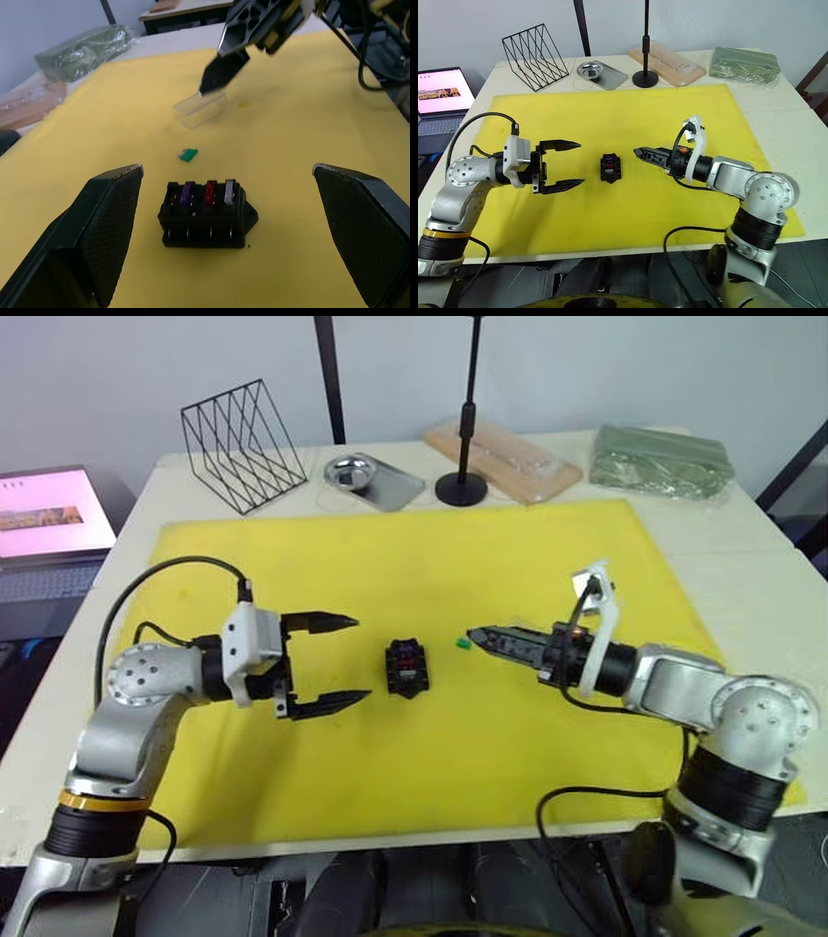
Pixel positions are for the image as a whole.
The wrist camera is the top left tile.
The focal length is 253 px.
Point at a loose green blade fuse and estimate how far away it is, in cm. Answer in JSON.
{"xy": [188, 154], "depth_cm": 27.7}
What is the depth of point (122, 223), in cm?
7.8
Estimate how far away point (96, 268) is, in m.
0.062
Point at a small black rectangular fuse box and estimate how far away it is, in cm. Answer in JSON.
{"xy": [206, 215], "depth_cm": 17.5}
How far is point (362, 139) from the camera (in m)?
0.243
